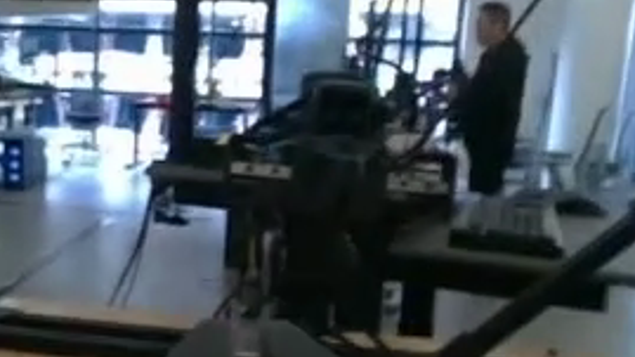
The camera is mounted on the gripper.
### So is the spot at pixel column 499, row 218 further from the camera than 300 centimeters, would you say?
nope

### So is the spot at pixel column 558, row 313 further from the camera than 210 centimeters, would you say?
nope

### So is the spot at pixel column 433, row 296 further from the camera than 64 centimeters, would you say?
yep

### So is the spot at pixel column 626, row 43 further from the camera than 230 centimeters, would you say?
yep

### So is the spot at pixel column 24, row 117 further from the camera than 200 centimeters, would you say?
yep

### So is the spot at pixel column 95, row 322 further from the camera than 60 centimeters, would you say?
yep

